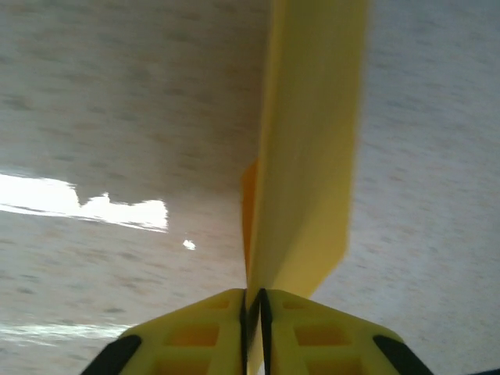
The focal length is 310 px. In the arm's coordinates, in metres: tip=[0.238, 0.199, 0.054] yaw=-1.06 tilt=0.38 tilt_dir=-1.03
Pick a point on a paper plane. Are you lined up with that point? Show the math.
Paper plane: at (309, 156)
Where the gripper would land: (255, 304)
Offset right in the image: about 0.045 m
Offset up in the image: about 0.027 m
Image right, in the arm's axes = (cos(yaw), sin(yaw)) = (cos(-1.06), sin(-1.06)) = (0.489, -0.872)
Image up, in the arm's axes = (-sin(yaw), cos(yaw)) = (0.872, 0.489)
Move = offset right * image right + offset up * image up = 0.045 * (0.489, -0.872) + 0.027 * (0.872, 0.489) = (0.046, -0.026) m
Goal = tip + move = (0.238, 0.199) + (0.046, -0.026) = (0.284, 0.173) m
Length of the move = sqrt(0.046^2 + (-0.026)^2) = 0.053 m
Lined up (within 0.02 m)? 0.053 >= 0.02, so no
